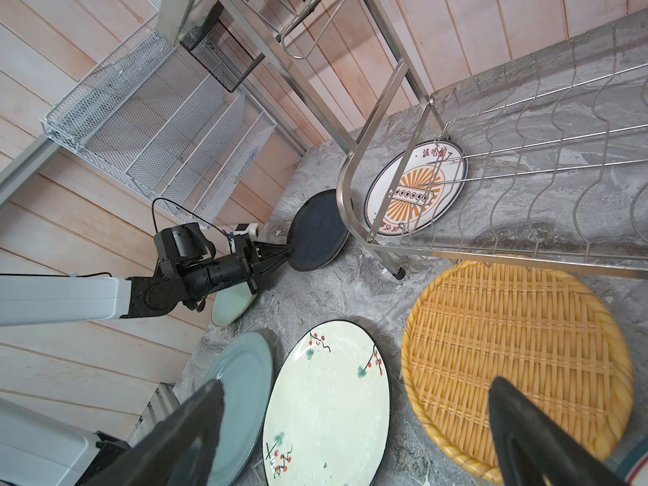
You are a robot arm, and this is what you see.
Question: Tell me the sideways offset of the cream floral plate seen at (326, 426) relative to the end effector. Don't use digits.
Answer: Left by three centimetres.

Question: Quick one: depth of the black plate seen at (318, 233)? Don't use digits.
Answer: Fifty-three centimetres.

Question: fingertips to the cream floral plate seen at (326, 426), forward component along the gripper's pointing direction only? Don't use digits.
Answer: Thirteen centimetres.

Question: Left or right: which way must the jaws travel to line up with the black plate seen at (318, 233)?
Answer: Left.

